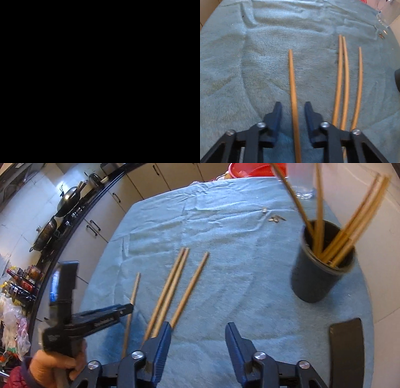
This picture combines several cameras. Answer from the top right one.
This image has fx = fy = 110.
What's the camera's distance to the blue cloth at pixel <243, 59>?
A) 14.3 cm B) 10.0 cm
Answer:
A
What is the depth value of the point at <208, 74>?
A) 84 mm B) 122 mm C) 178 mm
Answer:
B
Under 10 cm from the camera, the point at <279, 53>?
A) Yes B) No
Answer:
B
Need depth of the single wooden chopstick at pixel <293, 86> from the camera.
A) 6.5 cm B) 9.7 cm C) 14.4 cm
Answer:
C
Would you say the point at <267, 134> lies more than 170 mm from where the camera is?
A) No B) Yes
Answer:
A
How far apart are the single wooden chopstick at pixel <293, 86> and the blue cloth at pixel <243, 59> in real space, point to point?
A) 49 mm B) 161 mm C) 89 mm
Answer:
C
